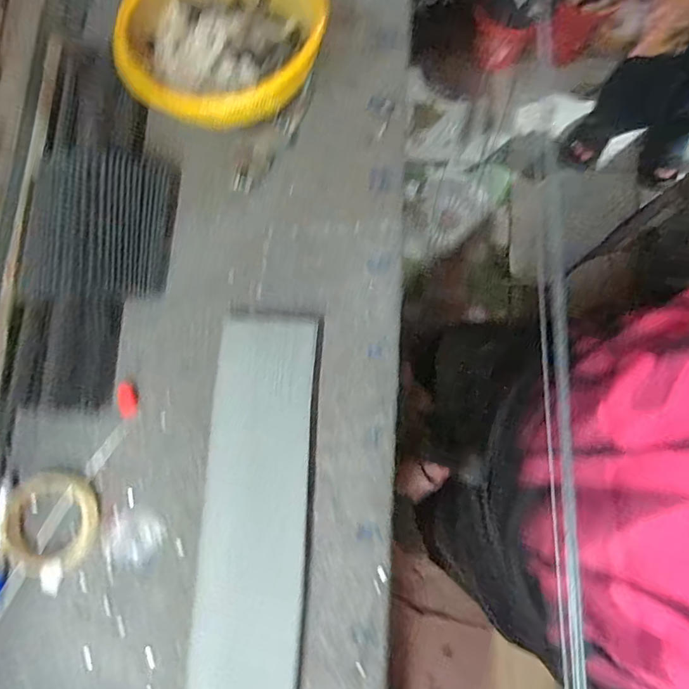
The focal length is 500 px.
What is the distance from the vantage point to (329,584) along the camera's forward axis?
0.518 metres

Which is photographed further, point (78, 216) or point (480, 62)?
point (480, 62)

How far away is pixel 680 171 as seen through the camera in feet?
4.920

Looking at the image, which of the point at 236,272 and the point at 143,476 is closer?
the point at 143,476

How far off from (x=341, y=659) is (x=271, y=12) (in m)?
0.725

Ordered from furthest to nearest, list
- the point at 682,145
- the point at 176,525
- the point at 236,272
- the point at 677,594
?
the point at 682,145, the point at 236,272, the point at 176,525, the point at 677,594

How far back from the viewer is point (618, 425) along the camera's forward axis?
288 millimetres

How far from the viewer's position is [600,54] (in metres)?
1.482

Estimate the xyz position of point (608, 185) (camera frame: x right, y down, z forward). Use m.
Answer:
(0.821, -0.496, 1.551)

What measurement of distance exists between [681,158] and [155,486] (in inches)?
66.65

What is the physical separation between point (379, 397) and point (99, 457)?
11.92 inches

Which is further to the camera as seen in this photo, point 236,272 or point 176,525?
point 236,272

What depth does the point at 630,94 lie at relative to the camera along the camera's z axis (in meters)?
1.386

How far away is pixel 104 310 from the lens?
0.548m

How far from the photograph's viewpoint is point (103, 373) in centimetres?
54.5

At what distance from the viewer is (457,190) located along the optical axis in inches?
61.22

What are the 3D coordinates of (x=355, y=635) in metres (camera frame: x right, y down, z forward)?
(0.011, 0.291, 0.510)

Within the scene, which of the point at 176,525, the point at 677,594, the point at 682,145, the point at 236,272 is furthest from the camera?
the point at 682,145

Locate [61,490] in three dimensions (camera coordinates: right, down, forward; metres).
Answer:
(-0.291, 0.149, 0.525)

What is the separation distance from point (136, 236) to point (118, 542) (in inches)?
12.84

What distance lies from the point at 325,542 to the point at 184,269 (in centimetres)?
33.8

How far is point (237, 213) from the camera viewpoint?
590mm

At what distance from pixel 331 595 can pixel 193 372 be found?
10.88 inches
